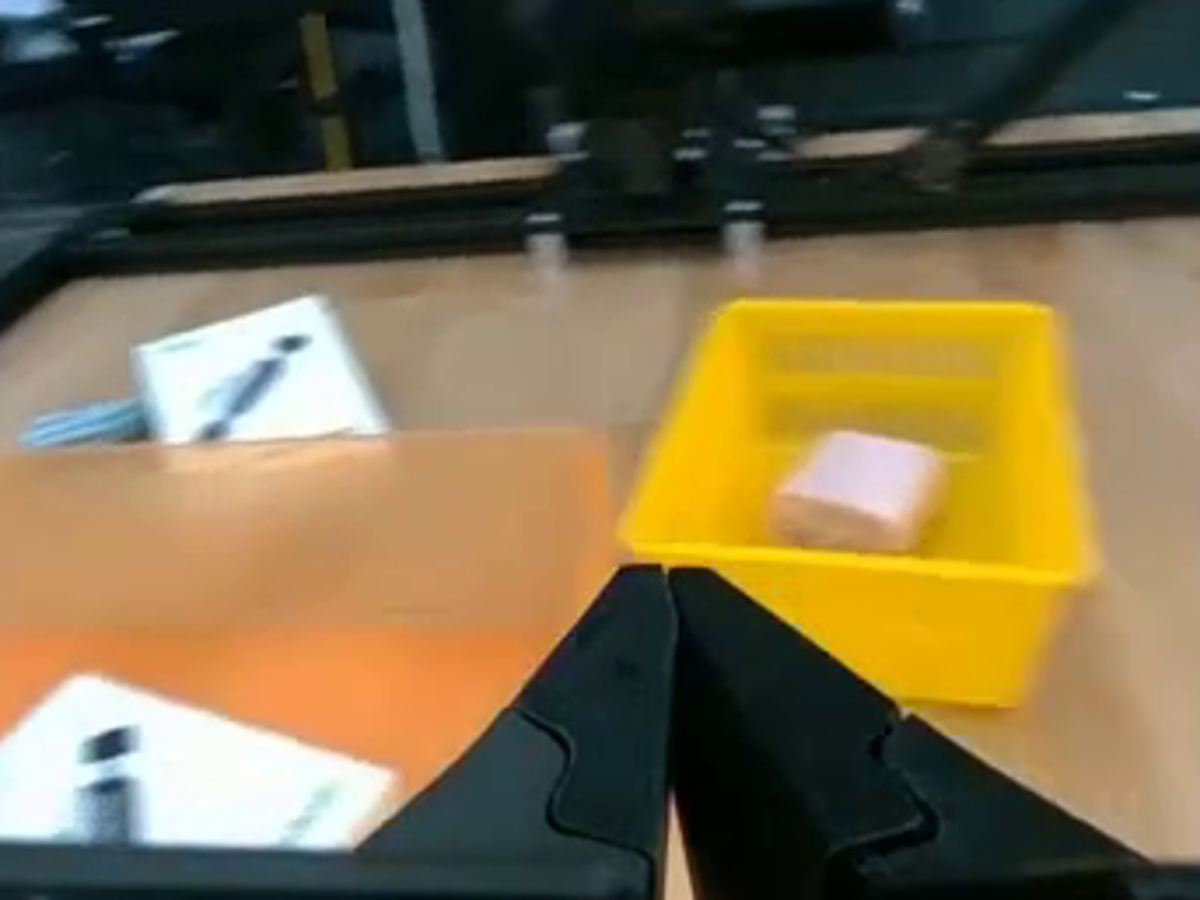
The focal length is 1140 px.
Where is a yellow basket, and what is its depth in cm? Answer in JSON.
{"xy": [935, 376], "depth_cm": 39.5}
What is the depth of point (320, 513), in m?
0.356
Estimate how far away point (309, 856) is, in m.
0.036
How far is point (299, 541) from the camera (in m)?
0.362
